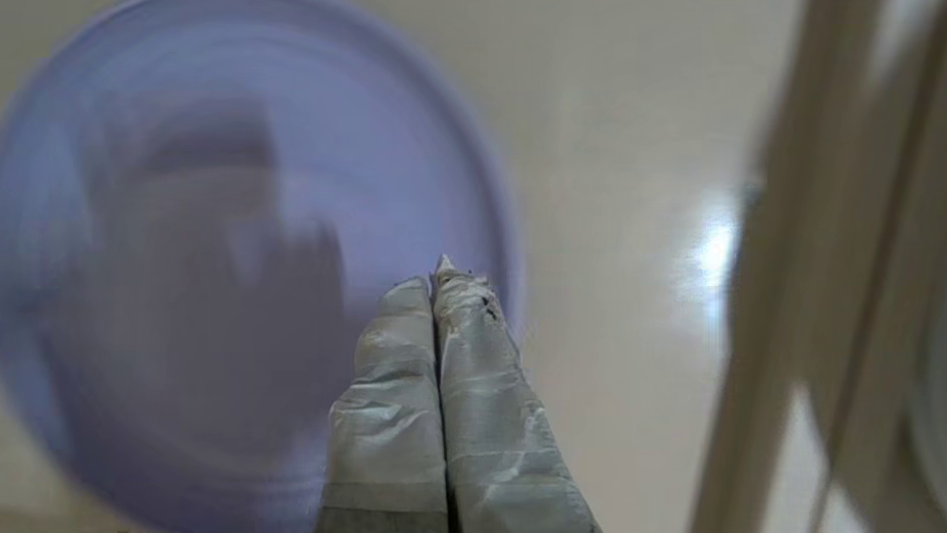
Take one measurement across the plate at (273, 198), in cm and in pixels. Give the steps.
Real span ≈ 19.9 cm
Opposite edges: (45, 447), (411, 49)
Span in pixels = √((411 - 45)² + (447 - 49)²) = 541 px
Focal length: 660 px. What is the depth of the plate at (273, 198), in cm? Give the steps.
Distance from the camera = focal length · real span / span in pixels = 660 · 19.9 / 541 = 24.3 cm
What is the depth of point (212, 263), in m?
0.246
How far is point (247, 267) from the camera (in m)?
0.244
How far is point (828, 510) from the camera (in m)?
0.205
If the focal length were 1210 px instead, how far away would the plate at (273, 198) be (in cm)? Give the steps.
Distance from the camera = focal length · real span / span in pixels = 1210 · 19.9 / 541 = 44.5 cm
